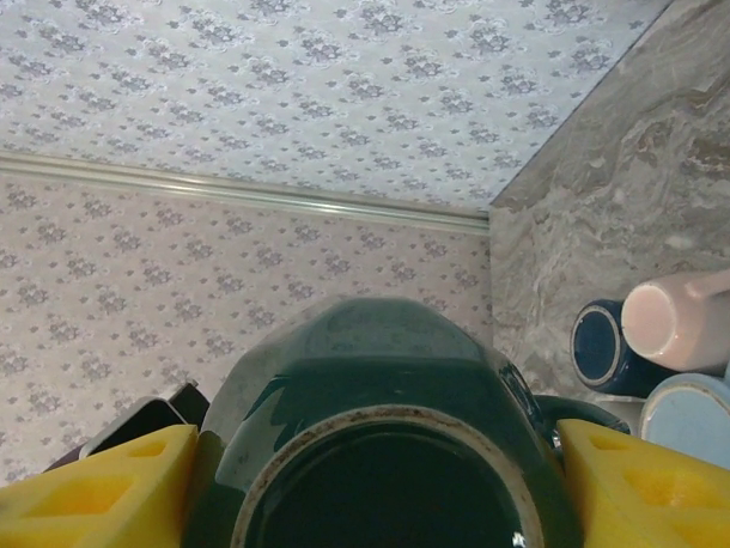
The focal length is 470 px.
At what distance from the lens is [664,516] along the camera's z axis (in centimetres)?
6.1

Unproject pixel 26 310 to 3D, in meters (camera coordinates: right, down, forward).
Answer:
(-0.576, 0.062, 0.794)

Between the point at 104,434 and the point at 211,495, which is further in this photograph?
the point at 104,434

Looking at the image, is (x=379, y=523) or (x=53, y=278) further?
(x=53, y=278)

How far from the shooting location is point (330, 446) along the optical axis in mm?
70

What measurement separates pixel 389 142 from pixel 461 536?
726mm

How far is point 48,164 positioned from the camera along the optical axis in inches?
33.64

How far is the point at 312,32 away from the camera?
1.820ft

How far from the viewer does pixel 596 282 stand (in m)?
0.557

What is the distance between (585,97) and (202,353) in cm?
71.8

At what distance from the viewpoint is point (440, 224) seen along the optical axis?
0.954m

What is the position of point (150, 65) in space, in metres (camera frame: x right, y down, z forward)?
(-0.287, -0.279, 0.622)

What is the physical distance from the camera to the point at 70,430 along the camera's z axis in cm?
74.7

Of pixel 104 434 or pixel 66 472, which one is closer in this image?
pixel 66 472

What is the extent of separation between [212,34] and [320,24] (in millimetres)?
135

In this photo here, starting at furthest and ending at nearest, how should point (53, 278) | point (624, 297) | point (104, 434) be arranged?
point (53, 278)
point (624, 297)
point (104, 434)

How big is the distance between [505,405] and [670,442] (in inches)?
12.70

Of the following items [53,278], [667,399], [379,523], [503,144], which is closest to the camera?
[379,523]

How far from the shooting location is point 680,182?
44.4cm

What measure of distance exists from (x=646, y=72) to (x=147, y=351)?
825 millimetres

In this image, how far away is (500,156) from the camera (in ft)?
2.517

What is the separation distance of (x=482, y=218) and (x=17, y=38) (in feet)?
2.603

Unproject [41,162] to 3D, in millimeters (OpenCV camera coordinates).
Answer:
(-593, -205, 854)
